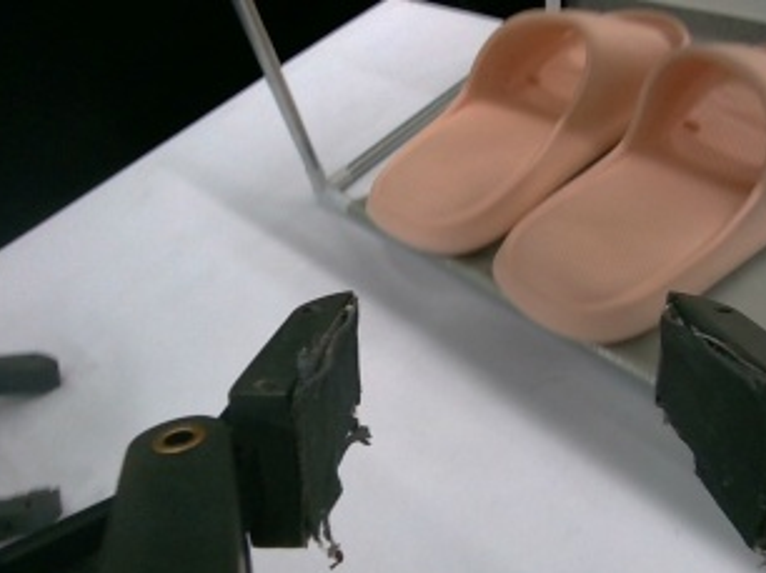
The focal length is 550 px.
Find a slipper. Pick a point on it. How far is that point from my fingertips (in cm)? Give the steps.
Where the fingertips would meet: pixel (505, 331), depth ≈ 11.2 cm
Slipper: pixel (737, 151), depth ≈ 31.3 cm
Forward = object depth − fingertip depth = 31.3 − 11.2 = 20.1 cm
Right of the fingertips ≈ 15.0 cm
Down from the fingertips ≈ -9.2 cm
Total distance = √(forward² + right² + down²) = √(20.1² + 15.0² + (-9.2)²) = 26.7 cm
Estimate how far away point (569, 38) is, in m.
0.356
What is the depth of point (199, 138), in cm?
43.9
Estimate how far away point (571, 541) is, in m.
0.219
